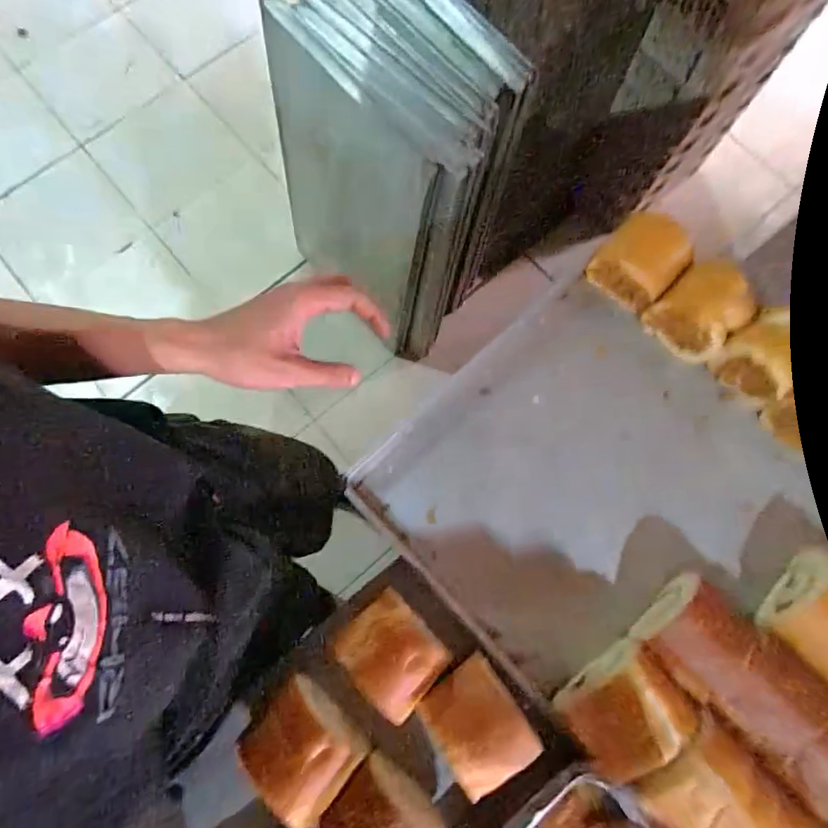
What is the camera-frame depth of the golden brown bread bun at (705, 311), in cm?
54.4
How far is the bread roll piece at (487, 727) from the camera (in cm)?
43.9
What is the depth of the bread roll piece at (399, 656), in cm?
45.9
